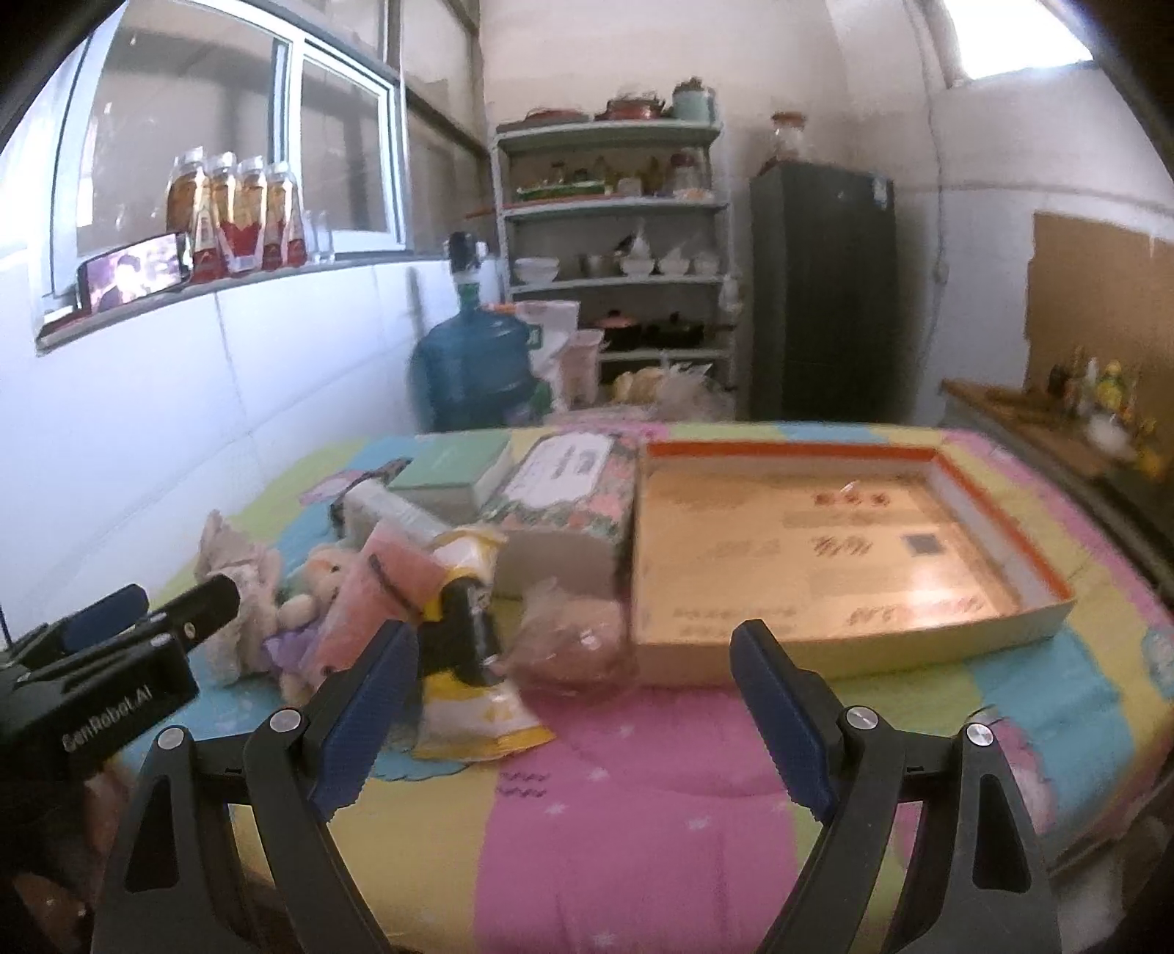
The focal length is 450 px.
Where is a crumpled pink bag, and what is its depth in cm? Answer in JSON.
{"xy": [579, 643], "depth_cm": 19.1}
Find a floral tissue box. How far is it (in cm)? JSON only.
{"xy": [564, 507], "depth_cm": 25.0}
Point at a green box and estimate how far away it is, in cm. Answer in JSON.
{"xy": [456, 470], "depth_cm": 28.7}
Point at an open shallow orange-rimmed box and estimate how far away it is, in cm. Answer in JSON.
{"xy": [843, 550], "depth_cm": 27.4}
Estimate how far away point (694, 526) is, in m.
0.319
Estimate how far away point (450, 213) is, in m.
1.702
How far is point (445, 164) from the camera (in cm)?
161.6
